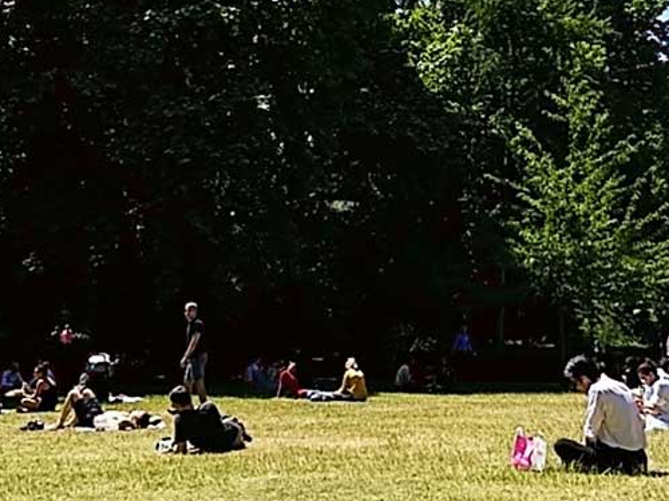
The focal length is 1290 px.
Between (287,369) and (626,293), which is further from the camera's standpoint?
(626,293)

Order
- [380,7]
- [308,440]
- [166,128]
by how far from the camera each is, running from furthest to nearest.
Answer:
[380,7]
[166,128]
[308,440]

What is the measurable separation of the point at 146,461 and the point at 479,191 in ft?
84.8

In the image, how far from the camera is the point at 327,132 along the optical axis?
32.5 metres

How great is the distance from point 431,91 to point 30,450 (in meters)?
23.4

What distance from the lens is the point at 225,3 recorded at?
29.9 m

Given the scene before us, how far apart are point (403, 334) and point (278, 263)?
32.3ft

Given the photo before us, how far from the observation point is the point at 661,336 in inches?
2106

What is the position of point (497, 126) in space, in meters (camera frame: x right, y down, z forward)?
(5.08, -3.89, 40.04)

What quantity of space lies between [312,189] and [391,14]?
773 centimetres

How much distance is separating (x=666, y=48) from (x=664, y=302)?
10865 mm

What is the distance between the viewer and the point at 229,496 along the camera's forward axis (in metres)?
12.0

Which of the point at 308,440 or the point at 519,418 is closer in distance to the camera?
the point at 308,440

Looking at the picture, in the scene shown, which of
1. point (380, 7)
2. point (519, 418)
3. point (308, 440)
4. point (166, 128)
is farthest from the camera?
point (380, 7)

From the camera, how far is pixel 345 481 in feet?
42.4

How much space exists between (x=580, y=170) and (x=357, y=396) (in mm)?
13354

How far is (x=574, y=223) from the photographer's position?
36.3m

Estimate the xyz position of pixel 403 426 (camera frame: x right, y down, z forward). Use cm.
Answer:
(110, 283, 2055)

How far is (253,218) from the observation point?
3080 cm

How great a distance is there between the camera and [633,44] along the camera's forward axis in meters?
46.9

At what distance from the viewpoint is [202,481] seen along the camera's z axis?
519 inches

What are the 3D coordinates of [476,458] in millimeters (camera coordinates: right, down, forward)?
(1667, 2443, 14981)

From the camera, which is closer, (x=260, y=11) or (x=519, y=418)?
(x=519, y=418)
